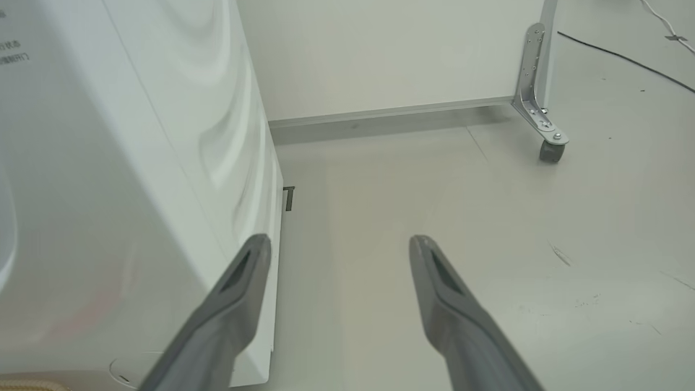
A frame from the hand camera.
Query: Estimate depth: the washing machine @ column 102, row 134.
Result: 0.194 m
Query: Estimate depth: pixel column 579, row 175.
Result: 0.740 m
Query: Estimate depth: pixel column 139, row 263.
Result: 0.254 m
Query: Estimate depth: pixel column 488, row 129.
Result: 0.914 m
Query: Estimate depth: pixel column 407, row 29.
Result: 0.748 m
